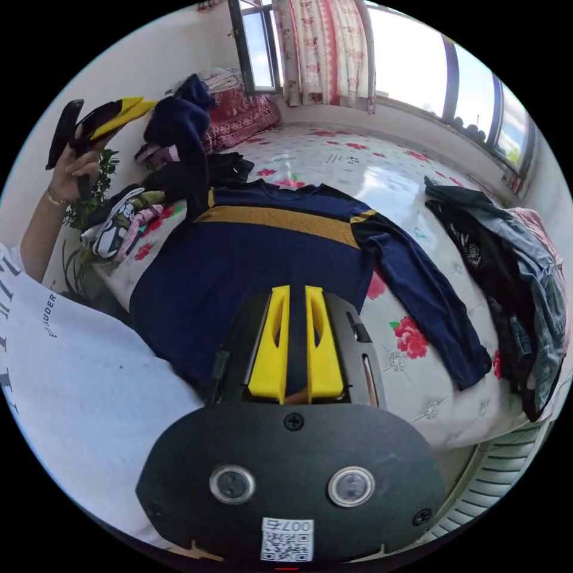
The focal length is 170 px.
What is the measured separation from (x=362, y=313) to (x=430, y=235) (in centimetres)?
38.2

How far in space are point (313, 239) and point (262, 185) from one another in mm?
351

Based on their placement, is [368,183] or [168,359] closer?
[168,359]

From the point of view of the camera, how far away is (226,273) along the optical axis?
1.168 feet

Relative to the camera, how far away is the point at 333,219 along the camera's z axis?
0.419 meters

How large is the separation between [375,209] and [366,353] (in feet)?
1.761

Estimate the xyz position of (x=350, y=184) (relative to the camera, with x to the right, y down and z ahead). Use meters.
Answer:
(0.249, -0.402, 0.533)

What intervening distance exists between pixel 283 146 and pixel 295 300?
1.076 meters

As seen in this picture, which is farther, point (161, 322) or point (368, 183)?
point (368, 183)

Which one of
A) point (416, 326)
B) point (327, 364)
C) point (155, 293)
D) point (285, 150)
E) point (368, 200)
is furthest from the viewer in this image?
point (285, 150)

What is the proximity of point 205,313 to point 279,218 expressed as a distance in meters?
0.310

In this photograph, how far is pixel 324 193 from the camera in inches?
19.41

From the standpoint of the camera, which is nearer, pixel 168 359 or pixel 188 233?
pixel 168 359

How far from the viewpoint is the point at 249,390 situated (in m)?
0.060

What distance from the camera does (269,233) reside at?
0.407m

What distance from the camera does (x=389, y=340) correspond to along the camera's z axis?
26.4cm

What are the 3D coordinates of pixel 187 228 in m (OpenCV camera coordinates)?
(-0.313, -0.202, 0.465)

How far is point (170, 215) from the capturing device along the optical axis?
55.0 centimetres

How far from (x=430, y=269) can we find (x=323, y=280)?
0.276 meters

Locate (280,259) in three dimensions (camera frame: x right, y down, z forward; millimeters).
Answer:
(-8, -70, 362)

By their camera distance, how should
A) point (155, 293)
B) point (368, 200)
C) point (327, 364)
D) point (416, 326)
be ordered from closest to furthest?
1. point (327, 364)
2. point (416, 326)
3. point (155, 293)
4. point (368, 200)

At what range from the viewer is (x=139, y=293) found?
14.31 inches

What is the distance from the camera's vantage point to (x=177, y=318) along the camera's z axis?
31.5 cm
